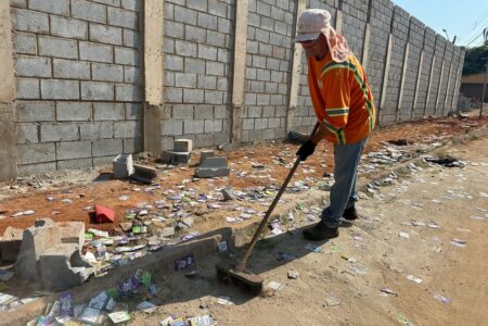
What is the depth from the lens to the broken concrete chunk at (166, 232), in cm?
317.0
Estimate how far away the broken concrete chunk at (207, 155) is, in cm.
573.8
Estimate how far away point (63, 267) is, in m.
2.234
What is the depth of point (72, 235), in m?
2.697
